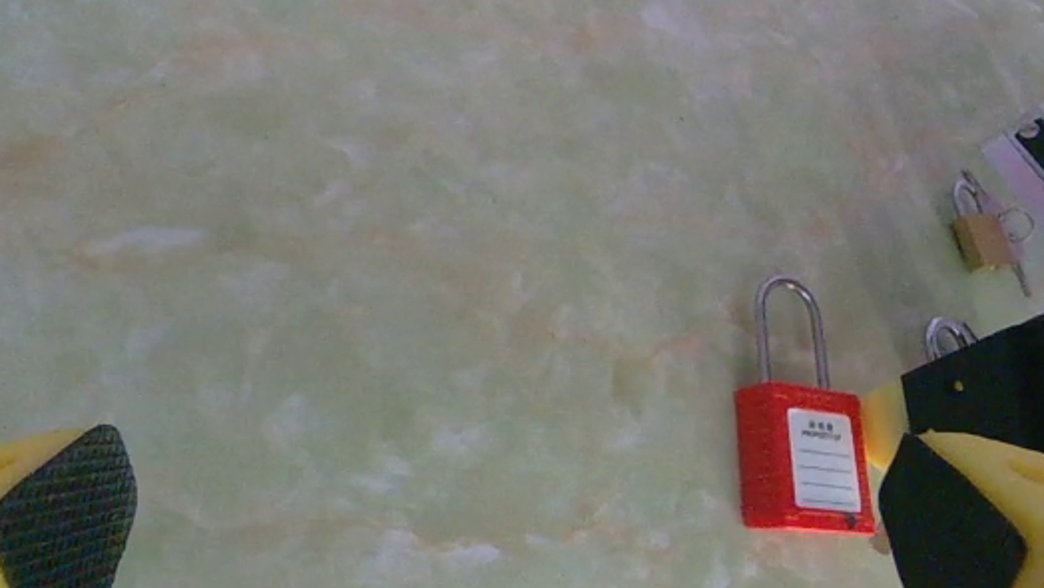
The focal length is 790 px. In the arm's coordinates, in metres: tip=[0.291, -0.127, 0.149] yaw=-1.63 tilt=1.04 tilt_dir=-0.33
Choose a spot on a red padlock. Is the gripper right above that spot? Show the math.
Red padlock: at (803, 467)
Where the gripper would land: (298, 502)
Offset right in the picture ≈ 0.155 m
Offset up in the picture ≈ 0.015 m
Picture right, in the arm's axes = (cos(yaw), sin(yaw)) = (cos(-1.63), sin(-1.63)) = (-0.059, -0.998)
Picture up, in the arm's axes = (-sin(yaw), cos(yaw)) = (0.998, -0.059)
Move = offset right × picture right + offset up × picture up = 0.155 × (-0.059, -0.998) + 0.015 × (0.998, -0.059) = (0.006, -0.156) m
Goal = tip + move = (0.291, -0.127) + (0.006, -0.156) = (0.297, -0.283) m
Distance to move = √(0.006² + (-0.156)²) = 0.156 m
Lined up (within 0.02 m)? 0.156 ≥ 0.02, so no
